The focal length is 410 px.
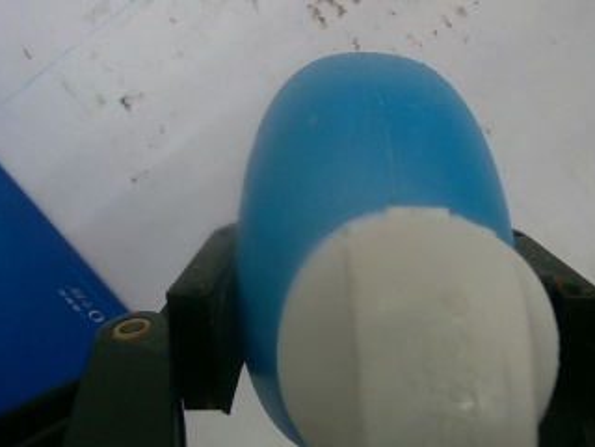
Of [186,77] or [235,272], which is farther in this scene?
[186,77]

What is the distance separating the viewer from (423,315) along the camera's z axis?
5.3 cm

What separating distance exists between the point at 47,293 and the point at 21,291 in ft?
0.041

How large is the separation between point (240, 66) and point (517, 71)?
6.23 inches

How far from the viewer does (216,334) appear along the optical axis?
0.074 meters

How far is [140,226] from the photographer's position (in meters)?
0.234

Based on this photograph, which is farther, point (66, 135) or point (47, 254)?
point (66, 135)

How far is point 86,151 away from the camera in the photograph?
23.2 centimetres

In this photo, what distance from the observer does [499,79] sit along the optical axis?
0.224m

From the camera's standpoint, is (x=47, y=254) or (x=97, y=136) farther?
(x=97, y=136)

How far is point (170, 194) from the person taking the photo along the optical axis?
232 mm

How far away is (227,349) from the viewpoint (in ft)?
0.260

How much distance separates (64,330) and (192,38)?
6.35 inches

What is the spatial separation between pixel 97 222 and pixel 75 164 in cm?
3.4

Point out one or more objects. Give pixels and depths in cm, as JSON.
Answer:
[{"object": "white cap", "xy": [419, 326], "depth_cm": 5.3}]

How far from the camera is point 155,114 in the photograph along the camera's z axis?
23.0 cm

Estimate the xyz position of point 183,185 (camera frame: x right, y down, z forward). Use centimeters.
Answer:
(-6.4, -2.1, 23.2)

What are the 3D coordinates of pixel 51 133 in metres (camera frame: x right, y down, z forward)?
(-0.136, -0.050, 0.232)
